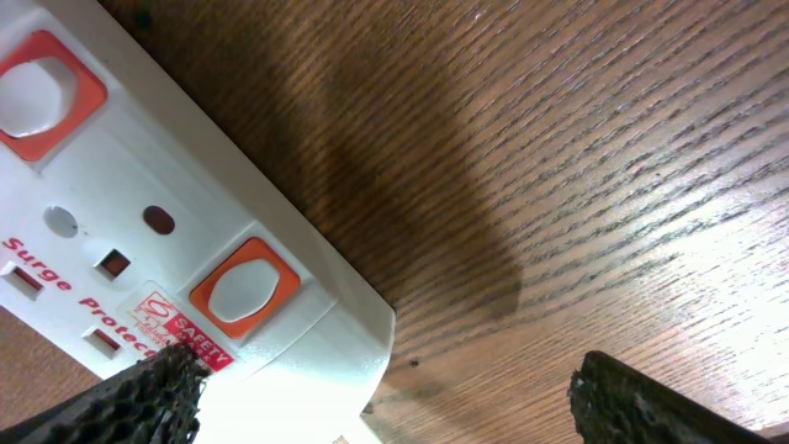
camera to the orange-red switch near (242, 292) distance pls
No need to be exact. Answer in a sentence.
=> From the viewpoint of this photo, the orange-red switch near (242, 292) is 9 cm away.
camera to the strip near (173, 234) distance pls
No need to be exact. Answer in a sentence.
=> From the viewpoint of this photo, the strip near (173, 234) is 9 cm away.
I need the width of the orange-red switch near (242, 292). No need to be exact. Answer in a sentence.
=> The orange-red switch near (242, 292) has a width of 2 cm.
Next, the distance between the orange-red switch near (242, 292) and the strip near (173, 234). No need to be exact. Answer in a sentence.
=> Taking depth into account, the orange-red switch near (242, 292) and the strip near (173, 234) are 2 cm apart.
